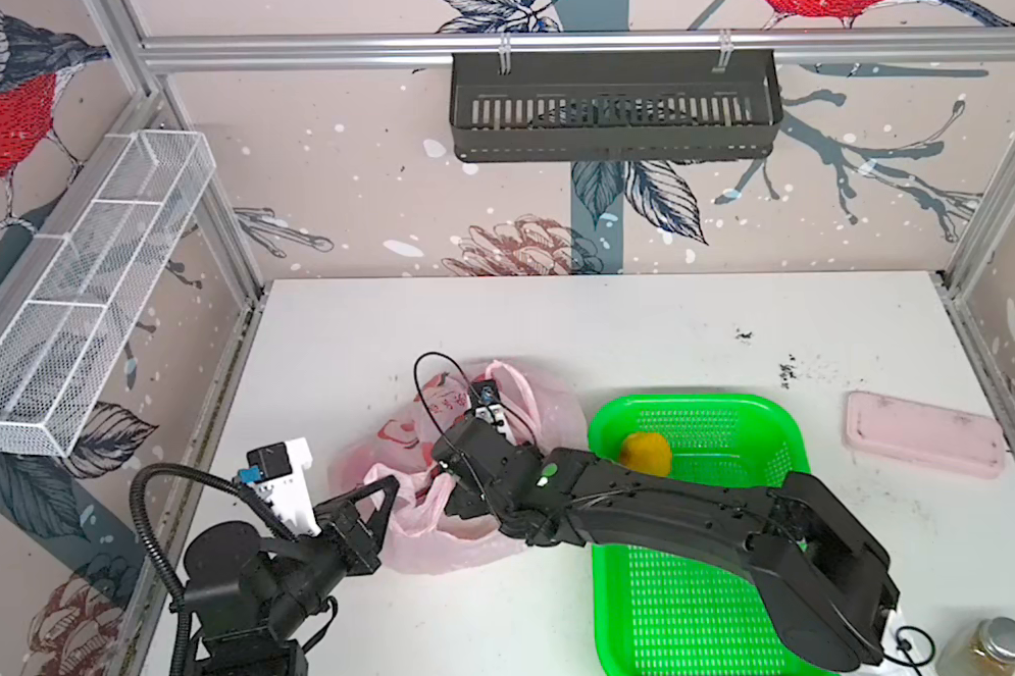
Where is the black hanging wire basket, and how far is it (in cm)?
(506, 106), 97.4 cm
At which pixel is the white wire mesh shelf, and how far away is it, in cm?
(46, 367), 73.4 cm
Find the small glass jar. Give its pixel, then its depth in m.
(991, 657), 0.753 m
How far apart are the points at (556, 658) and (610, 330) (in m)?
0.527
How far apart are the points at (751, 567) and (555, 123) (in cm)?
76.2
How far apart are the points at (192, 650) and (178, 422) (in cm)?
60.2
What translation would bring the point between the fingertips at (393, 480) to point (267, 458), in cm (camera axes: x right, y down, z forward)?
-9.1, -3.7, -9.4
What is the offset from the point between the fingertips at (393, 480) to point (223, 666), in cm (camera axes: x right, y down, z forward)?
-9.7, 11.8, -16.6
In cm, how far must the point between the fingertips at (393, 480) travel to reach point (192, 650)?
23.6
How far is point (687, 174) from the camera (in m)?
1.154
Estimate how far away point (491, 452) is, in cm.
70.4
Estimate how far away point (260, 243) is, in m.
1.239
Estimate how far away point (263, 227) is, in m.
1.215
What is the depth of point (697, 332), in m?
1.193
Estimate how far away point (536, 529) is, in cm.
66.2
